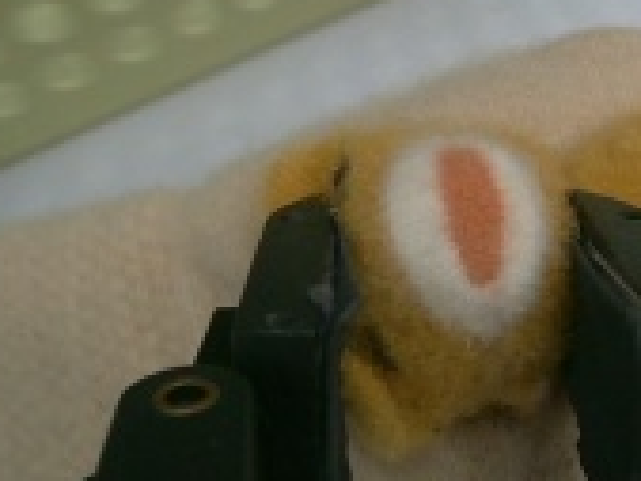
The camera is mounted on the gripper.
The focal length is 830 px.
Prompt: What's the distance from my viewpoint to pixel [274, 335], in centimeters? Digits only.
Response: 7.3

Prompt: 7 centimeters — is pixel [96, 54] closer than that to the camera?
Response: nope

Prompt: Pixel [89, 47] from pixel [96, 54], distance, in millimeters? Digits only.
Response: 3

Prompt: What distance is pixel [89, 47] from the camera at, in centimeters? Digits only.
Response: 17.3

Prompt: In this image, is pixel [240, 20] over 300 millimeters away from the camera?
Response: nope

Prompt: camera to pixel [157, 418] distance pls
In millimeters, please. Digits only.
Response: 69

